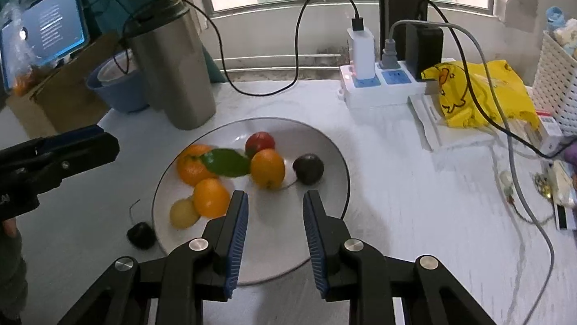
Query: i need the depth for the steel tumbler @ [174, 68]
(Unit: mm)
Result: I'd say 273 mm.
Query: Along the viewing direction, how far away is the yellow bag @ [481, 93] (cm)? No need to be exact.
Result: About 18 cm.
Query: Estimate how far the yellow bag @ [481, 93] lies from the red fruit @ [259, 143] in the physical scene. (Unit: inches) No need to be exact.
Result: Best guess: 9 in.
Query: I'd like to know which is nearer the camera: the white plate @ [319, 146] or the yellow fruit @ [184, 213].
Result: Going with the yellow fruit.
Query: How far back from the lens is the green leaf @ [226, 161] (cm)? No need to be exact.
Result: Its depth is about 23 cm.
